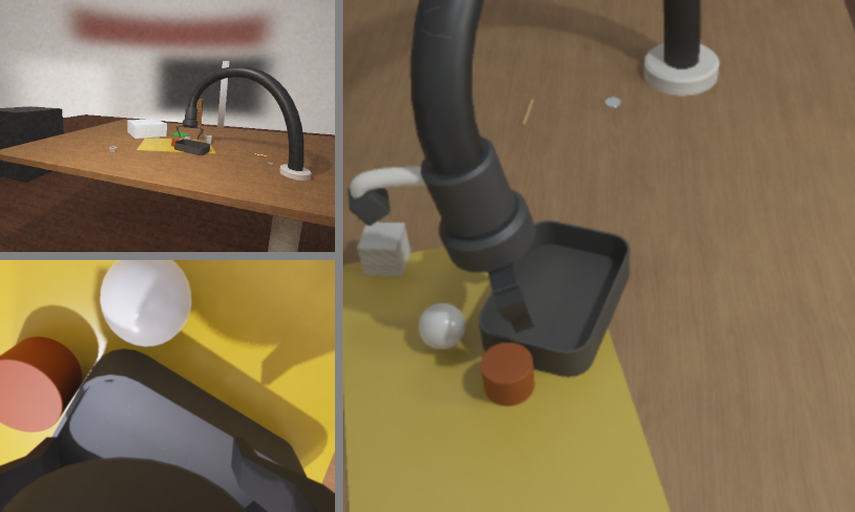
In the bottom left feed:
The in-plane displacement between the gripper axis and the cylinder amounts to 52 mm to the left and 32 mm up.
The remaining forward travel before the fingers are even with the cylinder is 9 mm.
The tray is at a depth of 178 mm.
